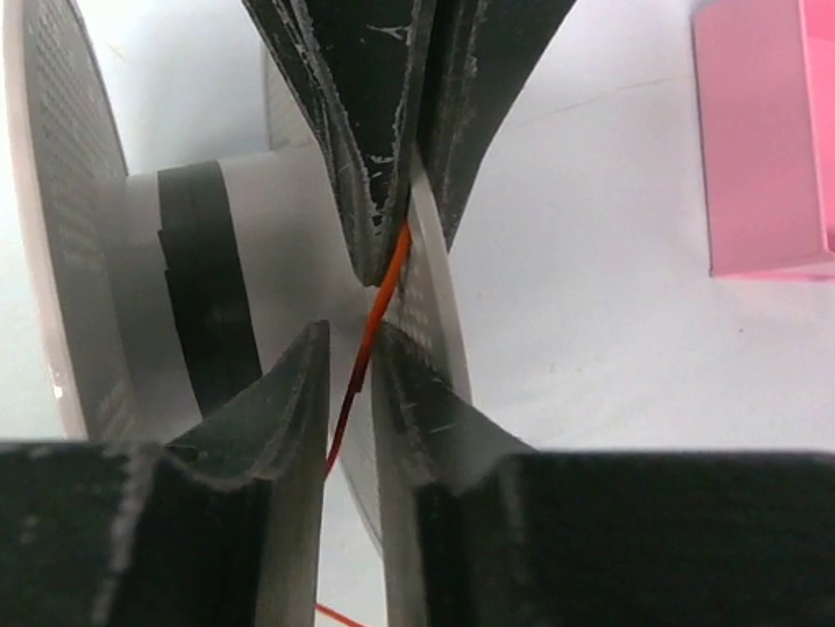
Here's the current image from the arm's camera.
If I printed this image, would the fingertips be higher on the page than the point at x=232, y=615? Yes.
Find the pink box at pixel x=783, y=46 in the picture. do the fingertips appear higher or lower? The fingertips are lower in the picture.
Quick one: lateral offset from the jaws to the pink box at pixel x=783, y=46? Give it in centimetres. Roughly 22.6 cm to the right.
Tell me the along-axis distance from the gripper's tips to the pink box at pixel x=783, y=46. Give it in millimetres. 217 mm in the pointing direction.
